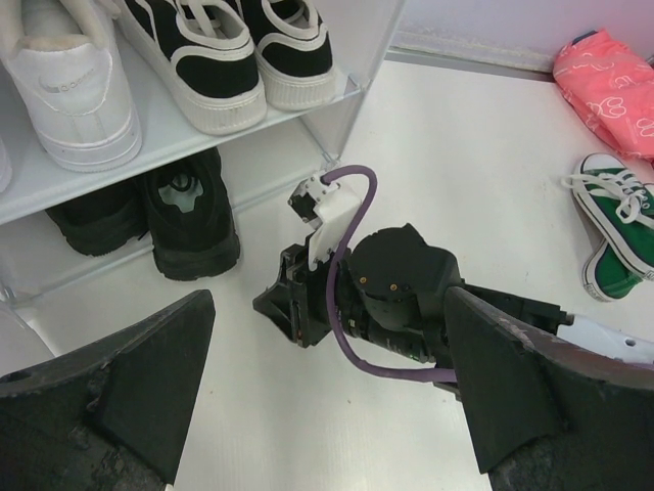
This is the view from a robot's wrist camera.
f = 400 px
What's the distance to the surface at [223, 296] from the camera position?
That's 46.3 cm.
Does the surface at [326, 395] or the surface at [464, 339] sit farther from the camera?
The surface at [326, 395] is further away.
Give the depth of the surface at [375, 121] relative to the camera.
The depth is 61.9 cm.
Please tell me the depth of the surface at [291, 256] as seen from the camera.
It's about 34.7 cm away.
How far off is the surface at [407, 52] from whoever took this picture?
Looks like 70.0 cm.
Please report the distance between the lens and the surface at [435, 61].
Approximately 70.9 cm.
